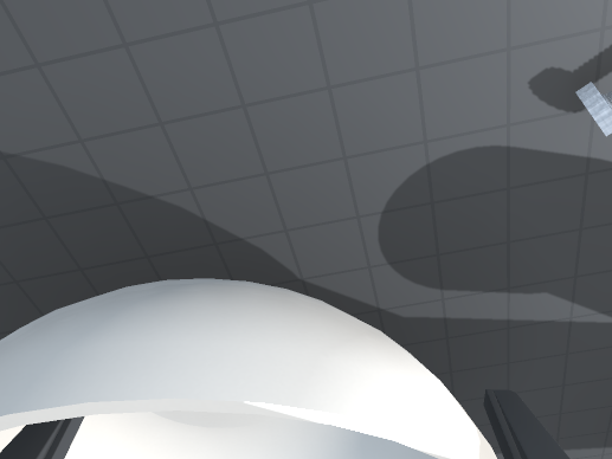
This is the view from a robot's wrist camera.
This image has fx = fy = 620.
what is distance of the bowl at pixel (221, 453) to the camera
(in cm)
18.4 cm
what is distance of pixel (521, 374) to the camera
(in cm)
17.3 cm
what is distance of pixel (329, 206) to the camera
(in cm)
12.9 cm
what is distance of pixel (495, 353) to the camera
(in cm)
16.5 cm
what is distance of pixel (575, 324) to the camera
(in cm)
15.8 cm
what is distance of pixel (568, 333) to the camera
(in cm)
16.0 cm
